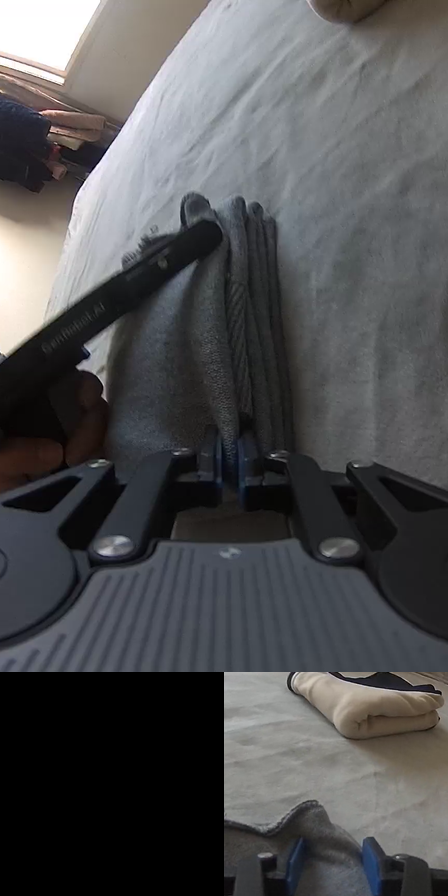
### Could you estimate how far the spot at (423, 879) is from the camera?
Around 3.4 inches

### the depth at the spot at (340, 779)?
Around 11.3 inches

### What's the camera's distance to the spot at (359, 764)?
Around 12.4 inches

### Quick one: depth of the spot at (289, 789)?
Around 10.1 inches

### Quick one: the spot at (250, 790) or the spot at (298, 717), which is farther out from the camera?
The spot at (298, 717)

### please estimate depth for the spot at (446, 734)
Around 17.8 inches

